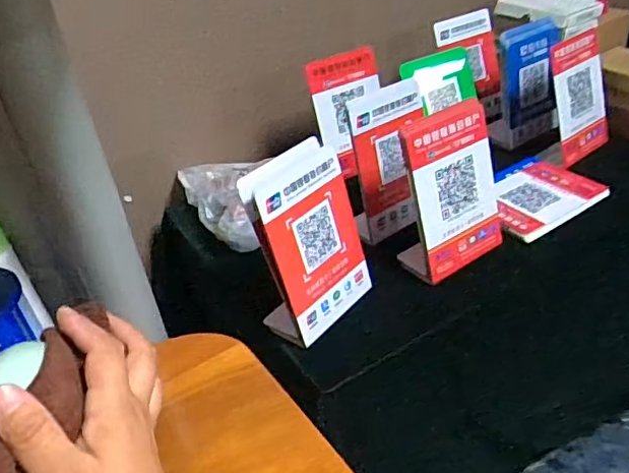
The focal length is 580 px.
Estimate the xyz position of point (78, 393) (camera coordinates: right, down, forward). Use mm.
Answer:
(-125, 83, 303)

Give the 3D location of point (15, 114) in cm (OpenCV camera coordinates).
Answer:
(-25.0, -10.2, 47.9)

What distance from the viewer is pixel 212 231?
698 millimetres

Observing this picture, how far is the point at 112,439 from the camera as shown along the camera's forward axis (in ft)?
0.938

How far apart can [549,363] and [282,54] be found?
2.515ft

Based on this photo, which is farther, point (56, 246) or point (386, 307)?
point (386, 307)

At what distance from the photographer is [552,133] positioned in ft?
2.605

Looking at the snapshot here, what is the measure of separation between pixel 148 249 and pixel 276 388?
408mm

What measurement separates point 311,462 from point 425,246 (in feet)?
0.850

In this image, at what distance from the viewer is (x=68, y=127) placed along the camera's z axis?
0.475m

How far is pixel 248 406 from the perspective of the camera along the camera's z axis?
19.54 inches

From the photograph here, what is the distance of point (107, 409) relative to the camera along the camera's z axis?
296 mm

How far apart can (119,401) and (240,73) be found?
1.855 ft

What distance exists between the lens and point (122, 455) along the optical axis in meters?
0.285

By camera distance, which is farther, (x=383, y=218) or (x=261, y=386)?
(x=383, y=218)

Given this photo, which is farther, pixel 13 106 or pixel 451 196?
pixel 451 196

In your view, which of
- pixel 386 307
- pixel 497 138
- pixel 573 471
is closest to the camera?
pixel 497 138

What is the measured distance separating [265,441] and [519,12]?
0.798 m

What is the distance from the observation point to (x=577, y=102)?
78.2 centimetres

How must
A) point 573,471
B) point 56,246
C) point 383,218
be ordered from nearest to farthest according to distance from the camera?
point 56,246 → point 383,218 → point 573,471

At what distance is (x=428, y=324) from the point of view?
1.240 metres

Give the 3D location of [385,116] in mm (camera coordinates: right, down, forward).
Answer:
(79, -133, 639)

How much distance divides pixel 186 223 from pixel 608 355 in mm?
882
